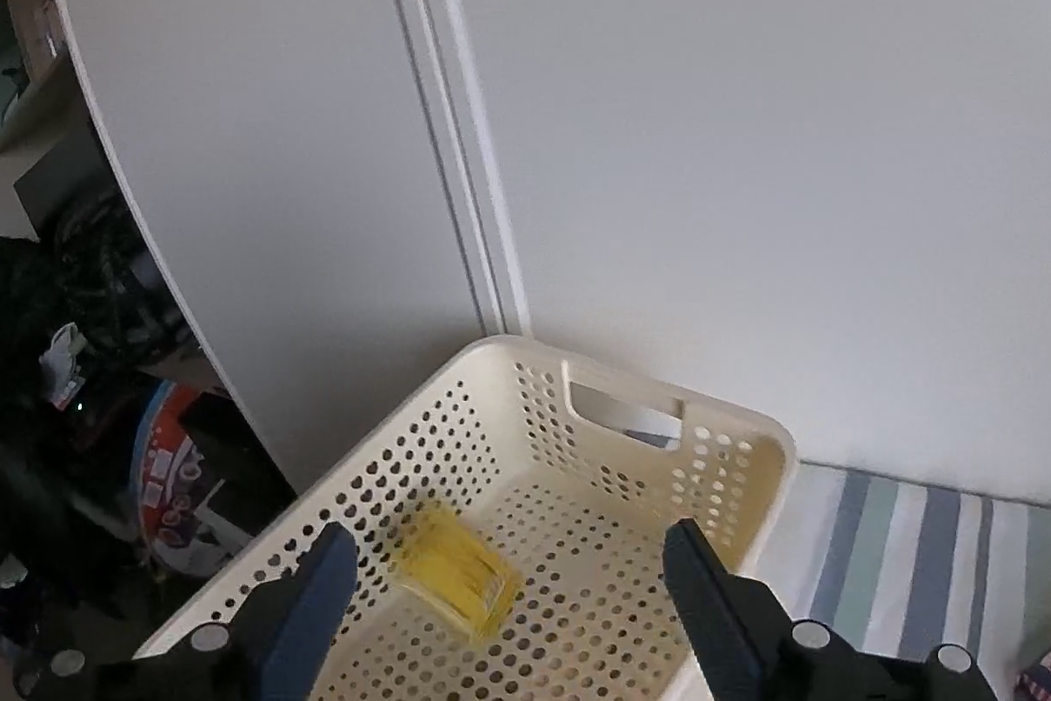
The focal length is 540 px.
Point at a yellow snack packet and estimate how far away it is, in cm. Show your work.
Position in the image: (456, 569)
Endpoints: (399, 527), (510, 613)
Span in pixels = sqrt((510 - 399)^2 + (613 - 527)^2) = 140 px
Real span ≈ 8.0 cm
Distance = focal length * real span / span in pixels = 540 * 8.0 / 140 = 30.9 cm
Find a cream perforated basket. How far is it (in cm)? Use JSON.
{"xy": [721, 512], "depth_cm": 26.3}
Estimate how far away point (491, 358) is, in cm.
30.8
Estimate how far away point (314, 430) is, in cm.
59.1
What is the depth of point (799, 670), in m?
0.065
